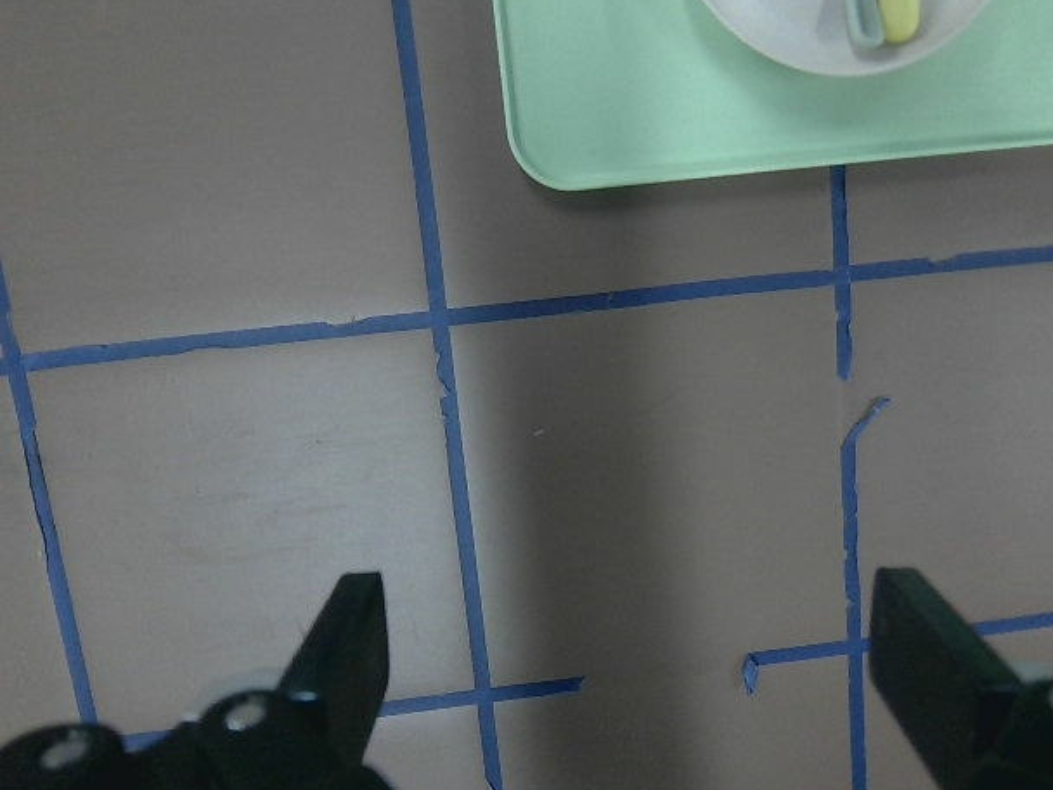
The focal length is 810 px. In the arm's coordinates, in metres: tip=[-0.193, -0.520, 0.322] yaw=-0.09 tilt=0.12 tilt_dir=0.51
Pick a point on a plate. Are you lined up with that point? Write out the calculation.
Plate: at (790, 19)
Spot straight below the gripper: (548, 385)
Error right in the picture ≈ 0.136 m
Error up in the picture ≈ 0.201 m
Picture right, in the arm's axes = (cos(yaw), sin(yaw)) = (cos(-0.09), sin(-0.09)) = (0.996, -0.090)
Picture up, in the arm's axes = (-sin(yaw), cos(yaw)) = (0.090, 0.996)
Move = error right × picture right + error up × picture up = 0.136 × (0.996, -0.090) + 0.201 × (0.090, 0.996) = (0.154, 0.188) m
Target = tip + move = (-0.193, -0.520) + (0.154, 0.188) = (-0.039, -0.332) m
Length of the move = √(0.154² + 0.188²) = 0.243 m
Lined up (within 0.02 m)? 0.243 ≥ 0.02, so no
